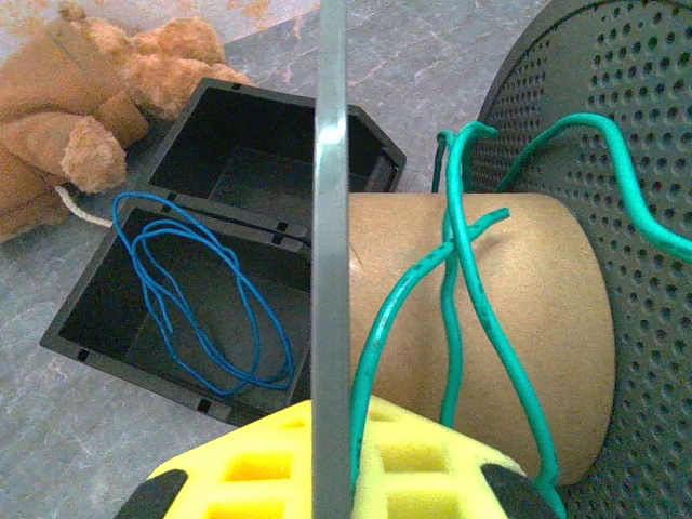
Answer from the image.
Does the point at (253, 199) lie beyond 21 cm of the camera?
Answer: yes
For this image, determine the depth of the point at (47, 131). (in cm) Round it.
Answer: 32
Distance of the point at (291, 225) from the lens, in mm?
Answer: 289
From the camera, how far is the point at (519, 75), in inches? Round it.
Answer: 6
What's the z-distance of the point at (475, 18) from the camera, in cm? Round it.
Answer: 47
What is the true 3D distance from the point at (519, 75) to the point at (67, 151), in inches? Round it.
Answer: 12
